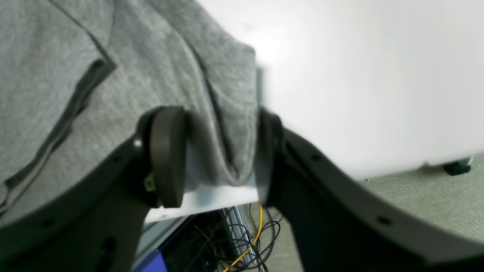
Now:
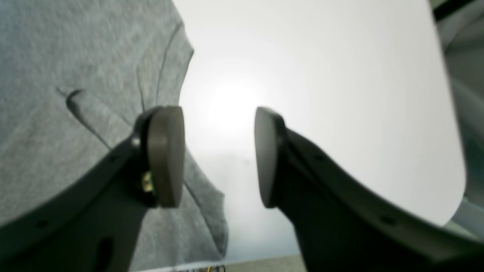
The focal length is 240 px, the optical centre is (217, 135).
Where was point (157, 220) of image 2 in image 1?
[105, 155]
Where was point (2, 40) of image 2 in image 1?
out of view
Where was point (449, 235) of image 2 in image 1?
on the gripper
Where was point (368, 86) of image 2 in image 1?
out of view
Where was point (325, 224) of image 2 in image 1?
on the gripper
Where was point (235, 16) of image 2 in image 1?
out of view
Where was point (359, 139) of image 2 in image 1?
out of view
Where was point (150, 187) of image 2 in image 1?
on the gripper
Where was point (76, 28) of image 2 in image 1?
out of view
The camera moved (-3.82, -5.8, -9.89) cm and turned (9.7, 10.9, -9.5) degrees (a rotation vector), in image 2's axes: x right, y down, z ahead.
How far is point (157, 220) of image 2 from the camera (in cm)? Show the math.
Same point in image 1: (105, 155)
Lens distortion: small
Without the rotation = (105, 155) rotated by (-9.7, -10.9, 9.5) degrees = (34, 176)
Shift in x = 34 - 157 = -123 px
Pixels from centre = 34 - 217 = -183 px
Depth = (focal length · move right - pixels from centre · move ahead) / shift = (240 · (-3.82) - (-183) · (-9.89)) / (-123) = (-916.8 - 1809.87) / (-123) = -2726.67 / (-123) = 22.2 cm
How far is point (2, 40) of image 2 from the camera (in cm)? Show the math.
Same point in image 1: out of view, so can't triangulate
Depth ≈ 23.7 cm
